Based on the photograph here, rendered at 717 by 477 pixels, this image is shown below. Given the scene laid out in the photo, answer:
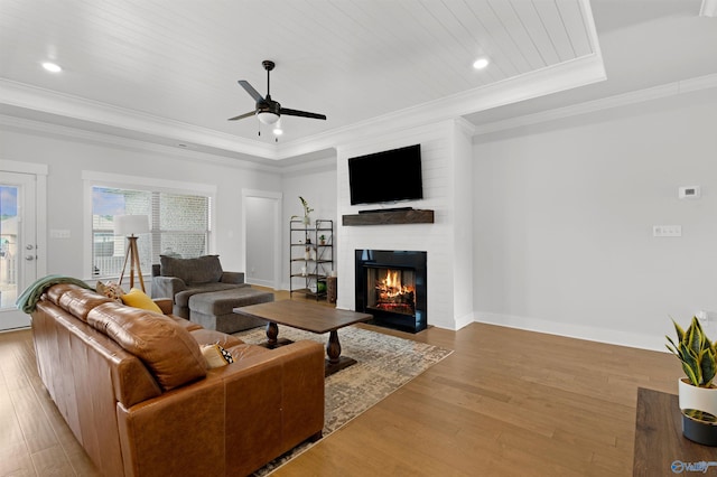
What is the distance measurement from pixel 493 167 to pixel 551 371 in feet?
8.83

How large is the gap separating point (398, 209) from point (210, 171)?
3701 millimetres

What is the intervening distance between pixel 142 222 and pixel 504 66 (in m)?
4.87

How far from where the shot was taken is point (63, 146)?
4.82m

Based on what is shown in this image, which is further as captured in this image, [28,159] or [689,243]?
[28,159]

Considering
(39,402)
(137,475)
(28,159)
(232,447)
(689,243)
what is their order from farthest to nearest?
(28,159)
(689,243)
(39,402)
(232,447)
(137,475)

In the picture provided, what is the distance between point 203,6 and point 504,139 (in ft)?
12.3

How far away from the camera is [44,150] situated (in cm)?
467

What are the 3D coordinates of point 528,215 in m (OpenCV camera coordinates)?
(2.18, -0.29, 4.49)

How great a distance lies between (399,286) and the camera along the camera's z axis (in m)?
5.10

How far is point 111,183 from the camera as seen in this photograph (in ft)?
17.3

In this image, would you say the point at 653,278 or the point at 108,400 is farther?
the point at 653,278

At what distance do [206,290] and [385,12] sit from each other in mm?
3913

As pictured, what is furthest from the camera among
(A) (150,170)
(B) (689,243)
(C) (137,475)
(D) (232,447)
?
(A) (150,170)

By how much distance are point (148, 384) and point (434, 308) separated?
3.75 m

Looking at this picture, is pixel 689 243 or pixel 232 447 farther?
pixel 689 243

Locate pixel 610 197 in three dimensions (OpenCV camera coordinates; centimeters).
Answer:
(283, -46, 394)

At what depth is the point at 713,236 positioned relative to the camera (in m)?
3.43

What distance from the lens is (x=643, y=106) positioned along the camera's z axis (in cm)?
375

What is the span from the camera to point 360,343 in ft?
12.9

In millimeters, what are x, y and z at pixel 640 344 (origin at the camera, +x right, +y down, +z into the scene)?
(3037, 1141, 3771)

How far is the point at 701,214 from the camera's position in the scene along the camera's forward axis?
3.48 meters

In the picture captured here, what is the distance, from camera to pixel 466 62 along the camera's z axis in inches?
136
